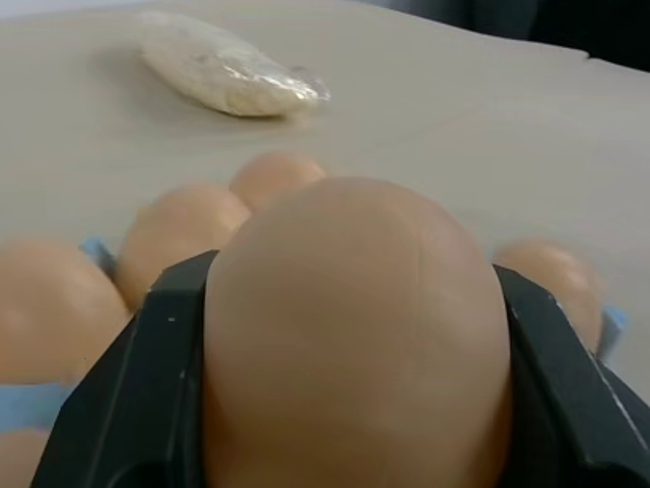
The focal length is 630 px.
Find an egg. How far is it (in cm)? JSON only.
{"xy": [358, 398], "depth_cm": 6.2}
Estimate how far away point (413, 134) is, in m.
0.413
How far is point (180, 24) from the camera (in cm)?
47.7
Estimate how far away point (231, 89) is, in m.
0.388
